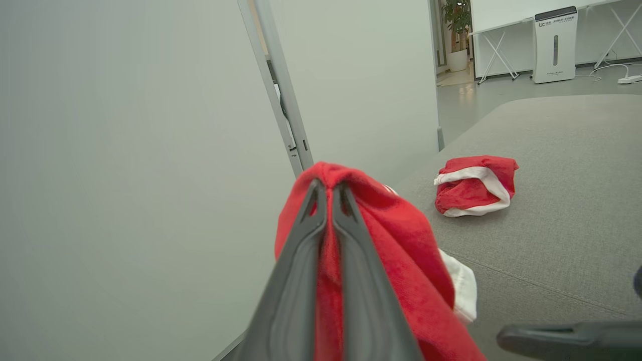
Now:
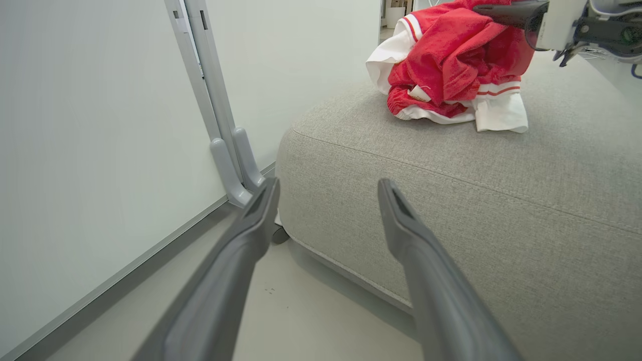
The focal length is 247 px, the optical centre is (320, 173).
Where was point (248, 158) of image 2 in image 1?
hidden
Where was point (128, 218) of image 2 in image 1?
[262, 282]
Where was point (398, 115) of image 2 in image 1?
[445, 214]
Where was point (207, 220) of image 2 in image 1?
hidden
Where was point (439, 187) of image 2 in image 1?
[478, 273]
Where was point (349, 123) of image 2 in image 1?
hidden
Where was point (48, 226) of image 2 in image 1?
[222, 290]
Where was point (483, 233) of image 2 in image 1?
[513, 309]
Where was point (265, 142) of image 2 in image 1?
hidden
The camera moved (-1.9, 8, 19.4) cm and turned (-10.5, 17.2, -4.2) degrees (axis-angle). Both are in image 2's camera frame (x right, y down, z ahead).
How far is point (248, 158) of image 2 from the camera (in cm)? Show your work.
Match in image 1: hidden, so can't triangulate
Estimated depth ≈ 67.1 cm
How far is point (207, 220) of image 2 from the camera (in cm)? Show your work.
Match in image 1: hidden, so can't triangulate
Estimated depth ≈ 69.1 cm
